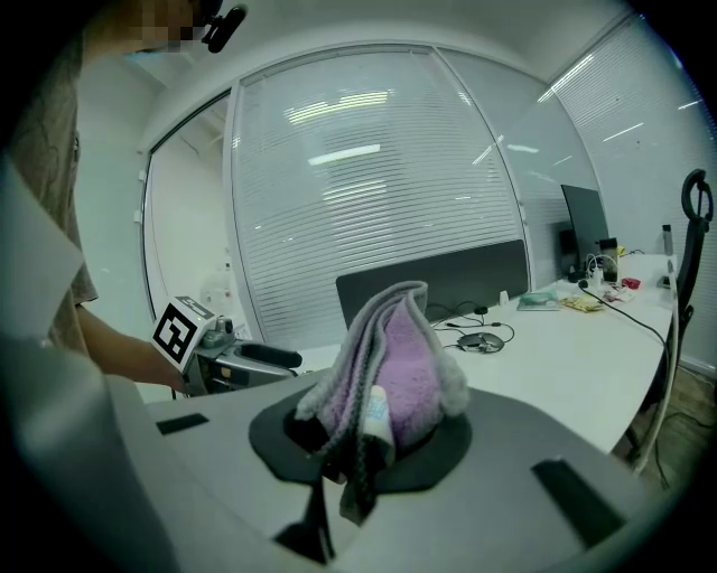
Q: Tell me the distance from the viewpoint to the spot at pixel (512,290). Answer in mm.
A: approx. 580 mm
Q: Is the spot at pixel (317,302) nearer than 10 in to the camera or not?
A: no
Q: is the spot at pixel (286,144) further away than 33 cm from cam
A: yes
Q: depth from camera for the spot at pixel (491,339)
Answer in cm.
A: approx. 35 cm
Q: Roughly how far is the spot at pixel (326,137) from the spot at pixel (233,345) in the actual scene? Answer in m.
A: approx. 0.80 m
